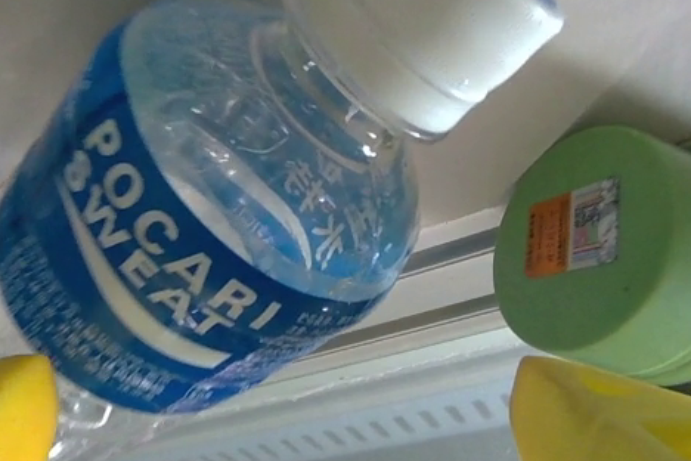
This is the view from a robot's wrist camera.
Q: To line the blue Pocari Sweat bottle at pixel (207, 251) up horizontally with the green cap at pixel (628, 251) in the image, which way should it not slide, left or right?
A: left
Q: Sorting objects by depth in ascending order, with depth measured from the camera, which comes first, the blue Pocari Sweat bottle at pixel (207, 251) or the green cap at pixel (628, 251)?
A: the blue Pocari Sweat bottle
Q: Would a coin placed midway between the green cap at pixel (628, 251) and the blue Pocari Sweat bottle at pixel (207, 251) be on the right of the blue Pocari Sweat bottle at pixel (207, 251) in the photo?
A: yes
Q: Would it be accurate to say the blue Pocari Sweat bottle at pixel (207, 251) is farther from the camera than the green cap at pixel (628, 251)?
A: no
